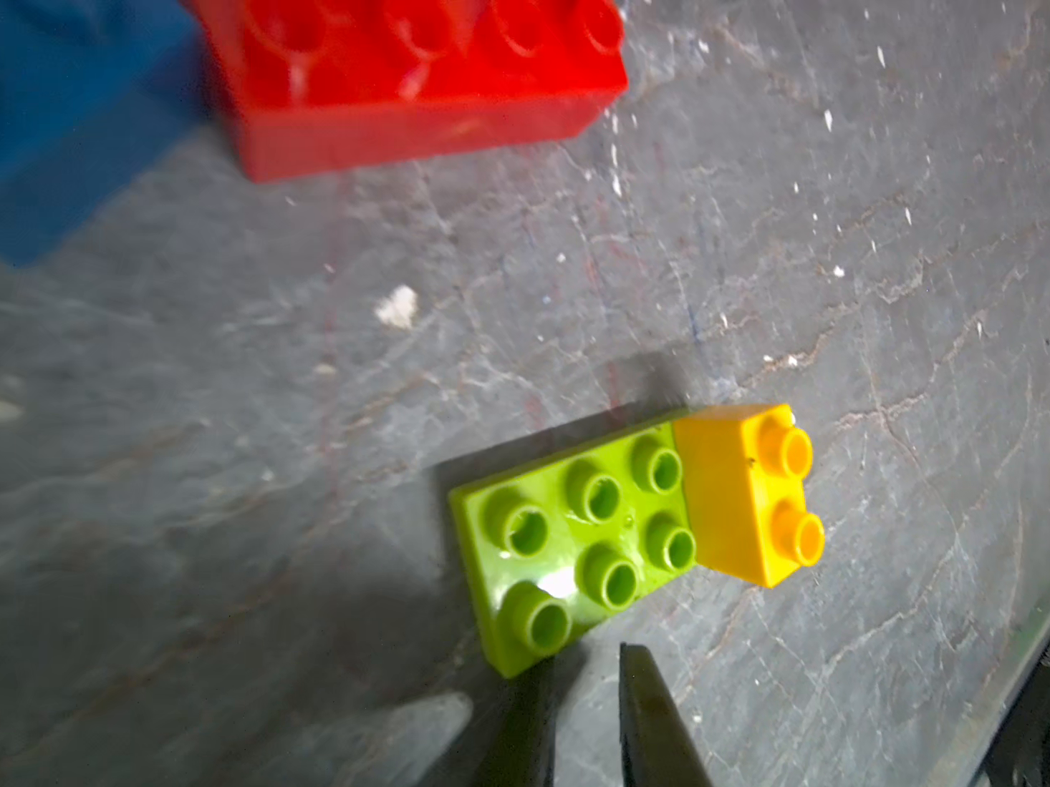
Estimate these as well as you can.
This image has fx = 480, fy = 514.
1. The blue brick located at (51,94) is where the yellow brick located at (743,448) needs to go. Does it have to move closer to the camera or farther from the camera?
Closer
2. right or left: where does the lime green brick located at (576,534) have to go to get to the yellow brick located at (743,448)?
Right
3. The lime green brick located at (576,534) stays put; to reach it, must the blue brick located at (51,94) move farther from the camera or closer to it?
Farther
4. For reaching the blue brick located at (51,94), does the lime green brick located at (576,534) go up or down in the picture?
Up
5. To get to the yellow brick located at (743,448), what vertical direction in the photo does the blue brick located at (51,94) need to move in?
Down
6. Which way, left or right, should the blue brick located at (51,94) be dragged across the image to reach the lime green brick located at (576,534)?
Right
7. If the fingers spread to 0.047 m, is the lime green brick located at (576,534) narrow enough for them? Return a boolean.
True
